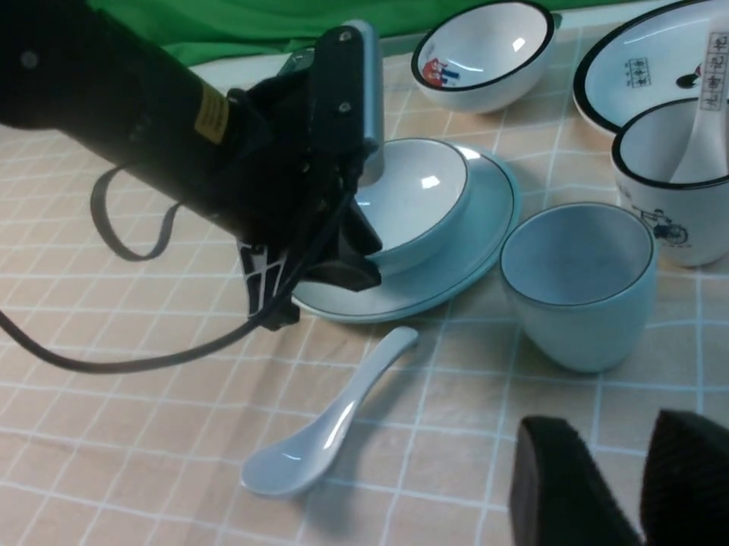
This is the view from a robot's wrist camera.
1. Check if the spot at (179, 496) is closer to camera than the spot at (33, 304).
Yes
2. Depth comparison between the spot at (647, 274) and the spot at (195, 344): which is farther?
The spot at (195, 344)
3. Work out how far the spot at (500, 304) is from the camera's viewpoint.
43.4 centimeters
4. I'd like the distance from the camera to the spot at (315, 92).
33.5 centimeters
